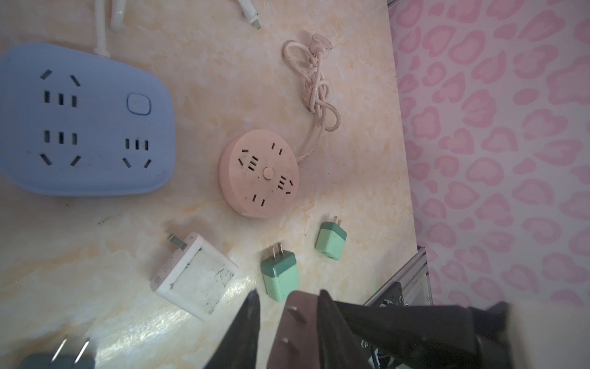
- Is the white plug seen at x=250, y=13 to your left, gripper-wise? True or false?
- true
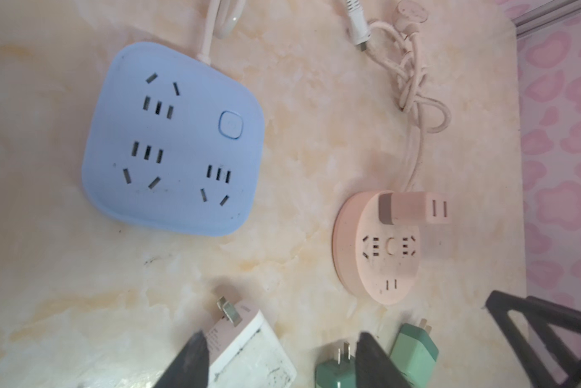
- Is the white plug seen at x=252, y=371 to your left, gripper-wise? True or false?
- true
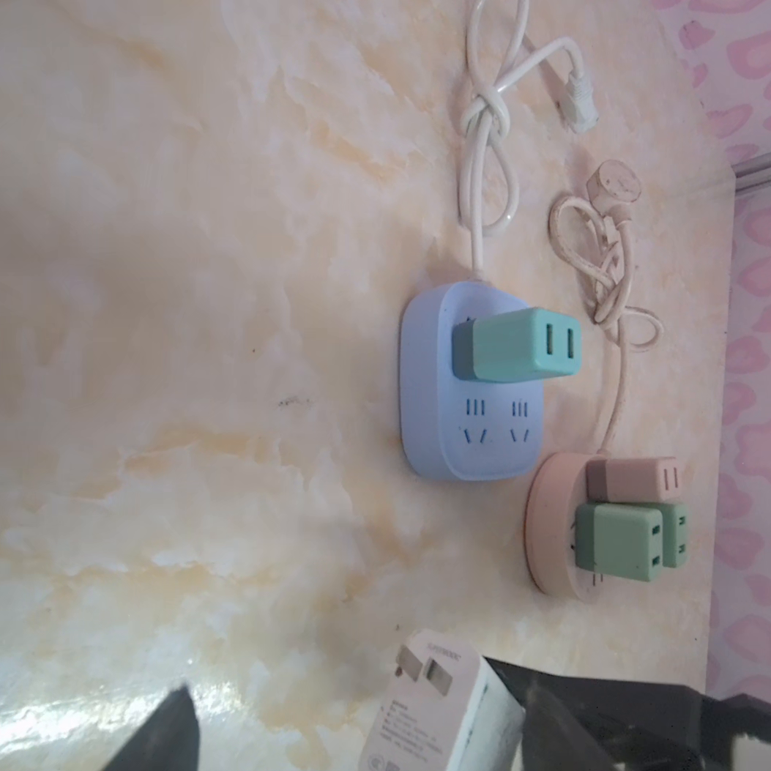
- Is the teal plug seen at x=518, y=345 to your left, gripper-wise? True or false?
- false
